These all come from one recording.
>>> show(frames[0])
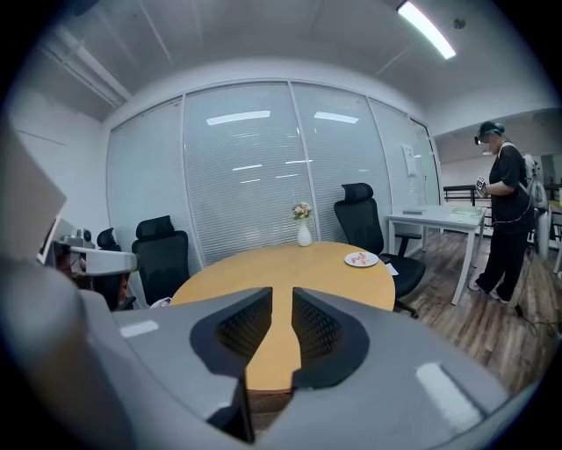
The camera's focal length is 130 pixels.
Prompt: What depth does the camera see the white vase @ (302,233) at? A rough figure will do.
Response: about 940 millimetres

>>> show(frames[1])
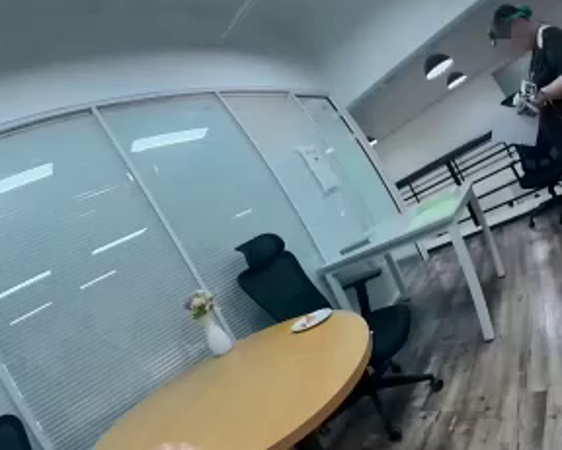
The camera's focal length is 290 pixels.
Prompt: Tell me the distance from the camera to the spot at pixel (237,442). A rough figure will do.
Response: about 475 millimetres

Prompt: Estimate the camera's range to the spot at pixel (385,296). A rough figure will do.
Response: about 2849 millimetres

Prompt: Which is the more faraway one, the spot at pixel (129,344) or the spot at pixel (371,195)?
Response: the spot at pixel (371,195)

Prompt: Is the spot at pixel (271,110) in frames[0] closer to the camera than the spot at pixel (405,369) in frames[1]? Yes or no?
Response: yes

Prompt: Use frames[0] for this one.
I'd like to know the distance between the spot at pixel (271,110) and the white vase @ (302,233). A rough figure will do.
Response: about 1197 millimetres

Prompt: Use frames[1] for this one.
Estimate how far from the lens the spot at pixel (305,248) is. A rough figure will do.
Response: about 2337 millimetres

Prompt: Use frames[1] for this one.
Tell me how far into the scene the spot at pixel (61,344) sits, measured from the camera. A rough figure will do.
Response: about 969 millimetres

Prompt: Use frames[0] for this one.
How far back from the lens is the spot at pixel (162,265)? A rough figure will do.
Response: about 856 millimetres

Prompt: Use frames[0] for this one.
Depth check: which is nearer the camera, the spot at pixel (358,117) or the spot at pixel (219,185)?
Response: the spot at pixel (219,185)

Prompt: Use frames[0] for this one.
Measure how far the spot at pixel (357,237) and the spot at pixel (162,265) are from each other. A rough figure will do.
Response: about 1651 millimetres

